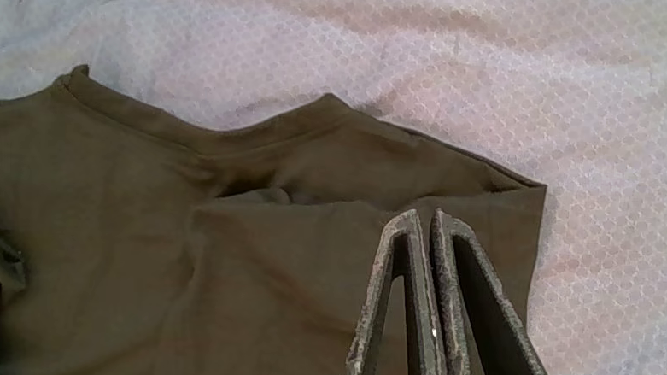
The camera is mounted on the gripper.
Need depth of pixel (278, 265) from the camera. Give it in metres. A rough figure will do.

Its depth is about 0.34 m.

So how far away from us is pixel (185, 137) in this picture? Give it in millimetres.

Maybe 388 mm.

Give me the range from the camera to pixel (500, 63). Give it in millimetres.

Approximately 361 mm.

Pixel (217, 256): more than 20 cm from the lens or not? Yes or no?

yes

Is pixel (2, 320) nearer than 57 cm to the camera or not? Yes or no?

yes

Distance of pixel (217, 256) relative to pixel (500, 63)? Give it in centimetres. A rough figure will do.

Roughly 22 cm.

